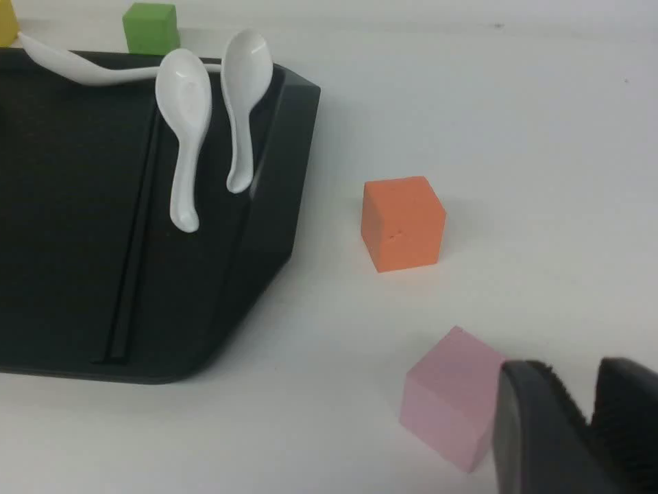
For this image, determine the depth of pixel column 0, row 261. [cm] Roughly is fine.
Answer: 33
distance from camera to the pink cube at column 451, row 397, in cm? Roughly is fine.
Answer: 24
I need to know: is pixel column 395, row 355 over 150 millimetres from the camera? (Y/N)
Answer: Y
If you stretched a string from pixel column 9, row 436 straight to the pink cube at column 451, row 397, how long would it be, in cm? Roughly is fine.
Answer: 19
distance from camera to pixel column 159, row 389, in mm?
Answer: 284
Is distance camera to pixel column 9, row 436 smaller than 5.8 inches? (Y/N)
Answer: N
